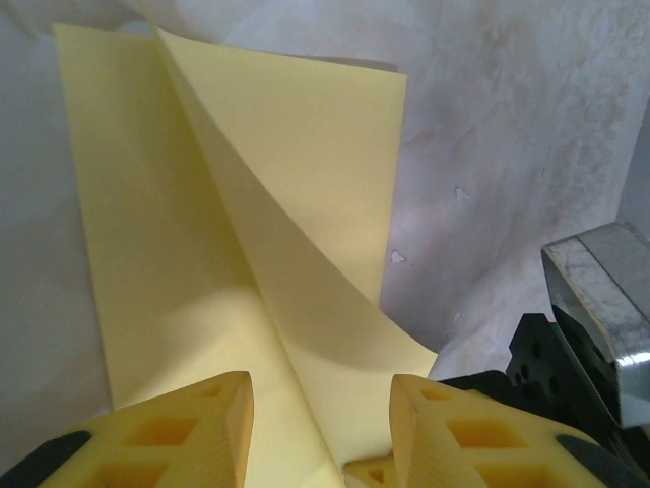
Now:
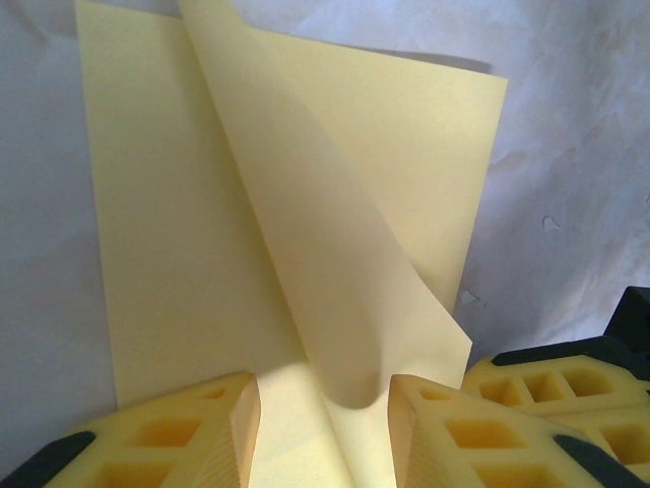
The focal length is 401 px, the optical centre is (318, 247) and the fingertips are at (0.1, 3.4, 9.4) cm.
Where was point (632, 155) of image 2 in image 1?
[524, 134]
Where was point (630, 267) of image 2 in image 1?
[534, 233]
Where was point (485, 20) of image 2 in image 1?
[388, 22]
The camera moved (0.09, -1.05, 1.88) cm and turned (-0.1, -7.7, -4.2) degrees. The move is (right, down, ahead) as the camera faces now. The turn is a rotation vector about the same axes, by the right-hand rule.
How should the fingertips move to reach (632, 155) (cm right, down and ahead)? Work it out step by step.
Match in image 1: (524, 134)
Lens distortion: small, but there's too little parallax to triangulate reliably
Estimated depth ≈ 18.8 cm
Right of the camera ≈ 14.9 cm
Down from the camera ≈ -4.4 cm
Offset = (right, down, depth) − fingertips = (14.9, -4.4, 18.8) − (0.1, 3.4, 9.4) = (14.8, -7.8, 9.4) cm
If I closed now, would that point be between the fingertips? no
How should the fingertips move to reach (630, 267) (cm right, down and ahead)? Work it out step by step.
Match in image 1: (534, 233)
Lens distortion: small, but there's too little parallax to triangulate reliably
Estimated depth ≈ 24.2 cm
Right of the camera ≈ 19.1 cm
Down from the camera ≈ 1.3 cm
Offset = (right, down, depth) − fingertips = (19.1, 1.3, 24.2) − (0.1, 3.4, 9.4) = (19.0, -2.1, 14.8) cm
If I closed now, would that point be between the fingertips? no
